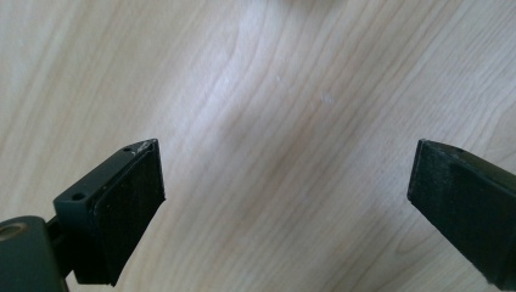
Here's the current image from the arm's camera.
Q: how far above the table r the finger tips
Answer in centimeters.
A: 2.1 cm
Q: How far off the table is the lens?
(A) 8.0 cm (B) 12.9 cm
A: B
